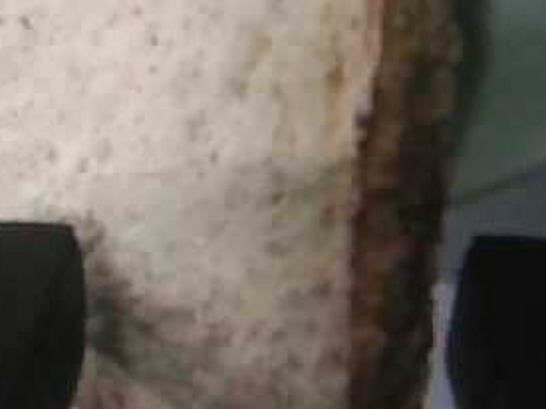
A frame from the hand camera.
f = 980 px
Query: What's the camera's distance to pixel (276, 40)?
[A] 0.43 m
[B] 0.86 m
[C] 0.11 m
[D] 0.21 m
Result: [C]
Query: So how far away from us is pixel (267, 203) in this picture?
[A] 0.11 m
[B] 0.21 m
[C] 0.06 m
[D] 0.41 m
Result: [A]
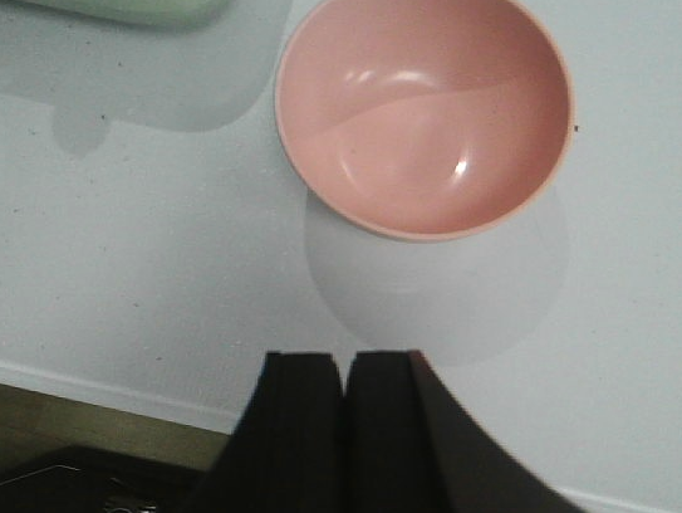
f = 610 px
Query: What's the camera's distance to pixel (220, 115)?
[A] 0.59 m
[B] 0.33 m
Result: [B]
Query: So how far away from us is pixel (621, 385) in this picture?
[A] 0.53 m
[B] 0.30 m
[C] 0.09 m
[D] 0.16 m
Result: [B]
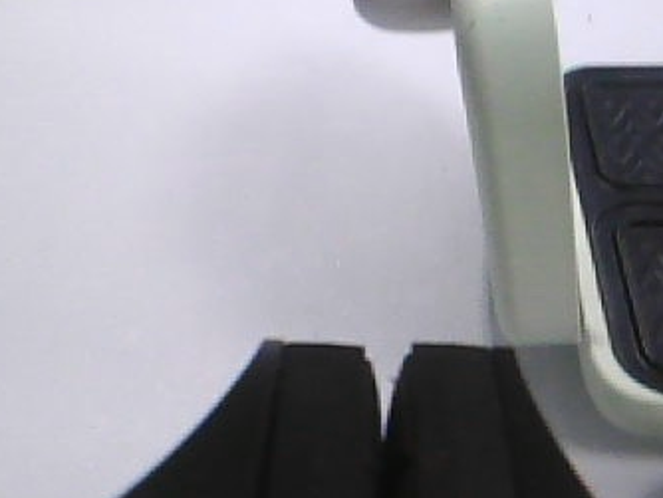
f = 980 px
Query: What's the camera's distance to pixel (292, 284)?
[A] 0.54 m
[B] 0.32 m
Result: [A]
Query: So how far away from us is pixel (52, 149) in this picture?
[A] 0.95 m
[B] 0.64 m
Result: [B]
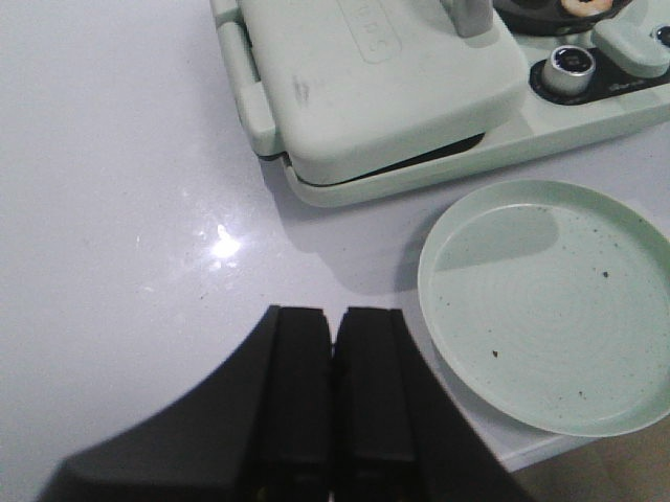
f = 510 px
Query: What's the camera's distance to pixel (440, 240)?
[A] 0.38 m
[B] 0.24 m
Result: [A]
Query: So how far away from us is pixel (394, 195) in this picture?
[A] 0.58 m
[B] 0.41 m
Result: [B]
